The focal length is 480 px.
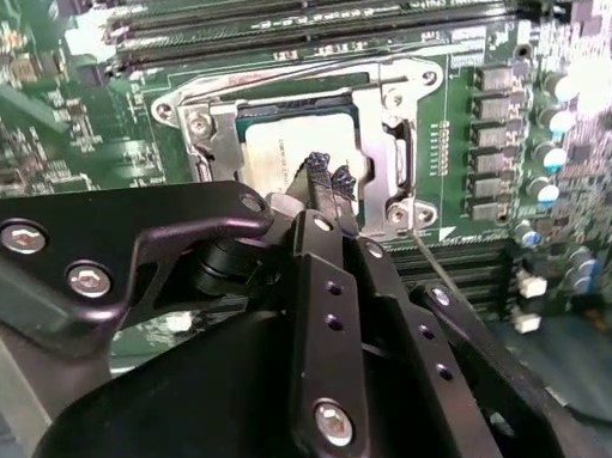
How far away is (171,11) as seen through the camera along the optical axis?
0.487 feet

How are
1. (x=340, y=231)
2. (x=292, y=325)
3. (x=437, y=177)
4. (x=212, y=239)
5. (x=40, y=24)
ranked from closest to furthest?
(x=292, y=325) < (x=212, y=239) < (x=340, y=231) < (x=40, y=24) < (x=437, y=177)

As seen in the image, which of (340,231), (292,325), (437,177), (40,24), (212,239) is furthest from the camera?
(437,177)

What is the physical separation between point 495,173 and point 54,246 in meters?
0.160

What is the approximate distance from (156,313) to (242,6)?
0.103 meters

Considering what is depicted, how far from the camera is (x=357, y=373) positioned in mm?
73

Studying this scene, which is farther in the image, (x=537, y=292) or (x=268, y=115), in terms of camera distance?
(x=537, y=292)

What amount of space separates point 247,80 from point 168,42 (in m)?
0.029

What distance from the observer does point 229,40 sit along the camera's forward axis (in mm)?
154

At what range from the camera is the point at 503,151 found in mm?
182

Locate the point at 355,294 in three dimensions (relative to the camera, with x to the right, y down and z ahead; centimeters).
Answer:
(1.0, 1.3, 9.5)

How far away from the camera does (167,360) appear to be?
69 mm

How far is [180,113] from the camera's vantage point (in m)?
0.165

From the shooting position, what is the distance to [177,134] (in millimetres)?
173

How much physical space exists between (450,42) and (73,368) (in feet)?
0.490

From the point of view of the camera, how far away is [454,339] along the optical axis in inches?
4.33

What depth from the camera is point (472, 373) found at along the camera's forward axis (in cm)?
10.6

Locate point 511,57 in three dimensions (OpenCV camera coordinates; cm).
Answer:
(7.0, -5.9, 16.4)

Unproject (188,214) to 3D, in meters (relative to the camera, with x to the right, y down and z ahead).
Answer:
(-0.024, -0.003, 0.095)

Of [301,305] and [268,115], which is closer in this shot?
[301,305]

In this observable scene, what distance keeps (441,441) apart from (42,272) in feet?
0.205

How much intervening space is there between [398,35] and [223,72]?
0.060 m
